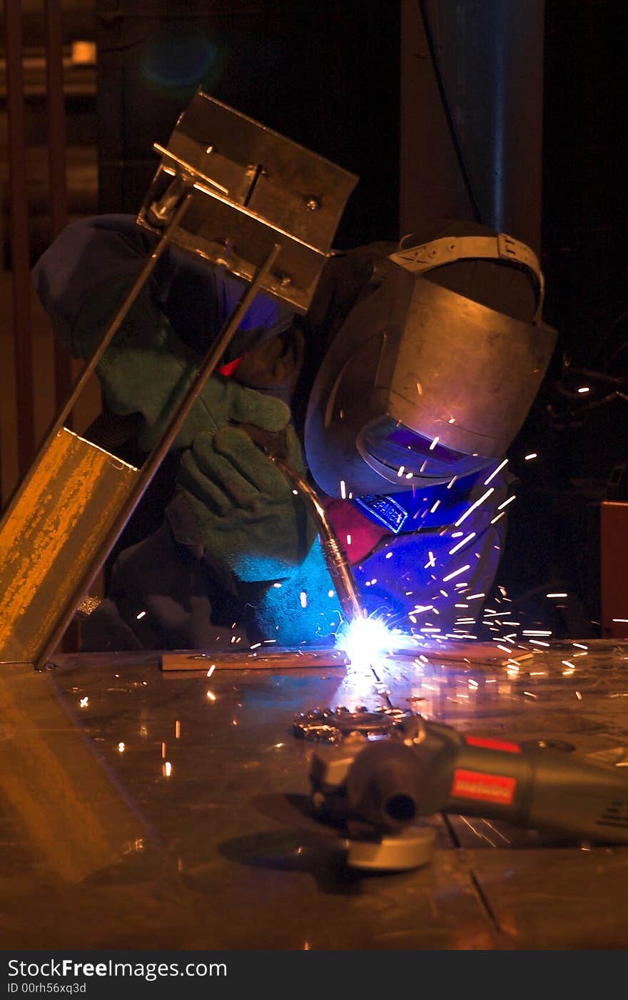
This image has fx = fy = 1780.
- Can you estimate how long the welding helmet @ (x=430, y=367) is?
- Approx. 1.1 feet.
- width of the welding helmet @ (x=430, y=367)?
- Approx. 0.7 feet.
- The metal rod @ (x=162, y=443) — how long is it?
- Approx. 1.5 feet.
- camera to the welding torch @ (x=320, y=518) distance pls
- Approx. 5.9 feet.
